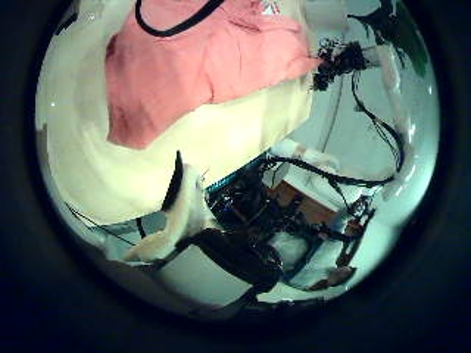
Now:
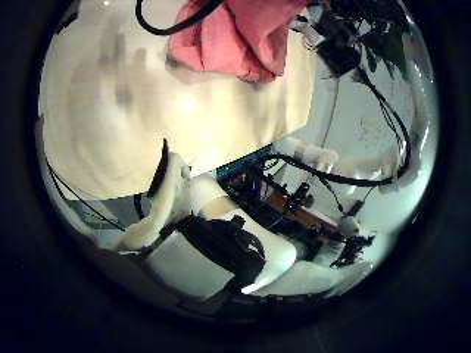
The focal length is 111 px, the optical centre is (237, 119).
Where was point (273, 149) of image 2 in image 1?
[270, 152]
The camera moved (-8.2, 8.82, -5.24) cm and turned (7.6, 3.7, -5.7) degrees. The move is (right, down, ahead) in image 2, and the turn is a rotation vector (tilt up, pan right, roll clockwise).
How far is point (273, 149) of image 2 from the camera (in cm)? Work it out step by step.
In image 1: (270, 152)
Lens distortion: small
Without the rotation = (270, 152) rotated by (-7.6, -3.7, 5.7) degrees = (260, 171)
Parallax in y = 171 - 149 = 22 px
Pixels from centre = 171 - 119 = 52 px
Depth = (focal length · move down - pixels from centre · move ahead) / parallax = (111 · 8.82 - 52 · (-5.24)) / 22 = (979.02 - (-272.48)) / 22 = 1251.5 / 22 = 56.9 cm
